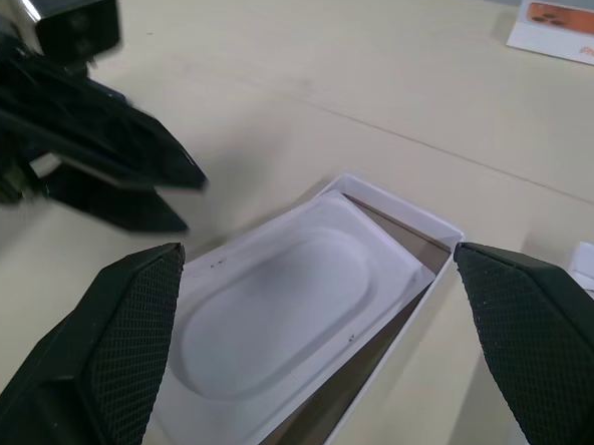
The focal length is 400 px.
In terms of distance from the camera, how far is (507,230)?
0.25 metres

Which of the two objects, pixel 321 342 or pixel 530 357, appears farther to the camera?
pixel 321 342

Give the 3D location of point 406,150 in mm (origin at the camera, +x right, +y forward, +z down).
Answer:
(84, 306, -55)

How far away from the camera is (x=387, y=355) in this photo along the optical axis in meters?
0.19

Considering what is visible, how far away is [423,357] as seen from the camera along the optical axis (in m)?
0.19

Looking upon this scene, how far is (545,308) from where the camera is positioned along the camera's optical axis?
6.8cm

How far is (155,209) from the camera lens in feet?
0.67

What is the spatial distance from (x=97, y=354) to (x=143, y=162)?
0.10m

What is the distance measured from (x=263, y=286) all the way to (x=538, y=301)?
0.16 meters

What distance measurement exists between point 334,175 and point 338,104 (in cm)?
9.8

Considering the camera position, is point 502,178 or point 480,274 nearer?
point 480,274

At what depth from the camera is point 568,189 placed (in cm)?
27.9

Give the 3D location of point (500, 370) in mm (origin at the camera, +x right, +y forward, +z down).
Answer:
(42, 81, 30)

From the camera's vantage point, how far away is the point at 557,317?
0.07 meters

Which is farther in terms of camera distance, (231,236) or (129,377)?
(231,236)

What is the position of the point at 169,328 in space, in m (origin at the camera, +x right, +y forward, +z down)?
(-0.029, 0.089, 0.024)

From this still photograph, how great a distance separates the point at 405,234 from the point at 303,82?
0.658 feet

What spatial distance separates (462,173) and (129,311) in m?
0.27

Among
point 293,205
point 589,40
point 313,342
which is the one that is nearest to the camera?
point 313,342

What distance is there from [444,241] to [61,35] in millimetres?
226

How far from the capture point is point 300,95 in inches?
14.18

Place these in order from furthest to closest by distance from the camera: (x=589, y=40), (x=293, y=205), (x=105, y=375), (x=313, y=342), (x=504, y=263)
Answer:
(x=589, y=40) → (x=293, y=205) → (x=313, y=342) → (x=504, y=263) → (x=105, y=375)

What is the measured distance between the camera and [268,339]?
0.20 meters
